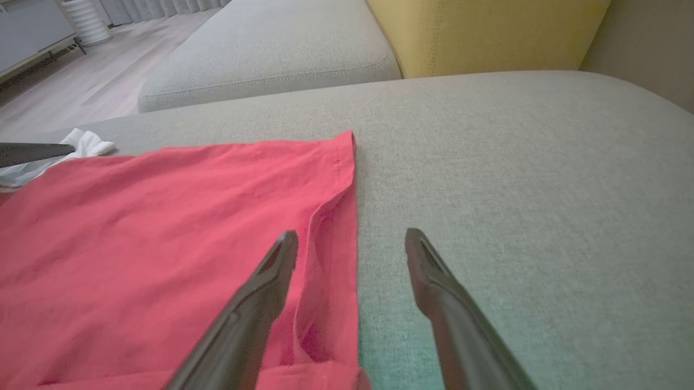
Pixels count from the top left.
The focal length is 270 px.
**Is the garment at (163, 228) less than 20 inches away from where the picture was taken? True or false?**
true

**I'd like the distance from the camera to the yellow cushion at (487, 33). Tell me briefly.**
It's 16.3 inches away.

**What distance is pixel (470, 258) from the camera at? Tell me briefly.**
Looks like 6.4 inches.

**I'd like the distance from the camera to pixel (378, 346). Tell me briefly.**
5.5 inches or so.

